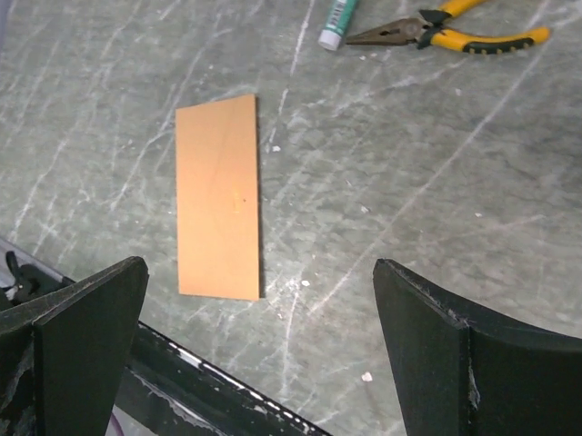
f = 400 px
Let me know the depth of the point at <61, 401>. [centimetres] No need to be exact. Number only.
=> 9
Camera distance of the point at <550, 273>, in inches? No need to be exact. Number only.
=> 13
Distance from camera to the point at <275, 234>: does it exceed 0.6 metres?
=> No.
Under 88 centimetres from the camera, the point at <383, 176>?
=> Yes.
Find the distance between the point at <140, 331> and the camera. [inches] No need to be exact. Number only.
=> 19
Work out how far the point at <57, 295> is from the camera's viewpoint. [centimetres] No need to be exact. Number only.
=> 10
